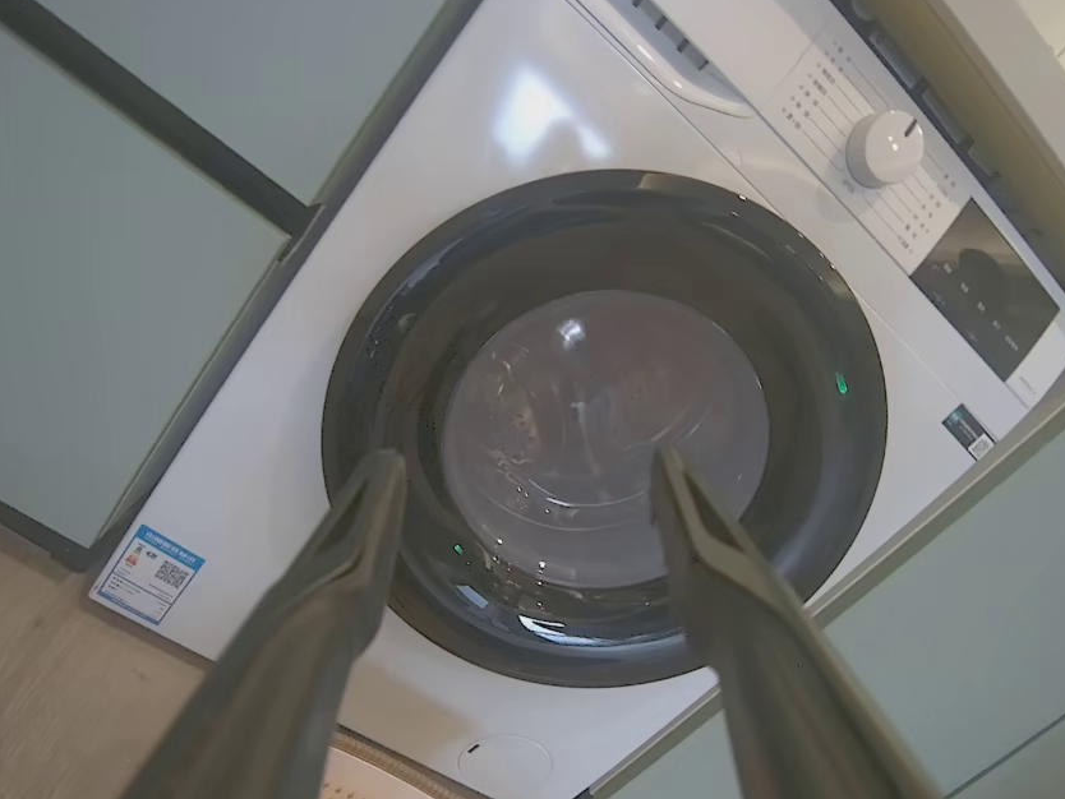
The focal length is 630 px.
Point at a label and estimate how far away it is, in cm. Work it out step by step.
Pixel: (148, 580)
Endpoints: (122, 558), (179, 596)
Apparent span = sqrt((179 - 122)^2 + (596 - 558)^2) = 69 px
Real span ≈ 6.5 cm
Depth = focal length * real span / apparent span = 630 * 6.5 / 69 = 59.3 cm
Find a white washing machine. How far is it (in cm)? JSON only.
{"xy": [626, 269], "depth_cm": 49.2}
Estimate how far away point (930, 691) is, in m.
0.73
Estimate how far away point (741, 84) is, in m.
0.45
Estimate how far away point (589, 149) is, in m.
0.46
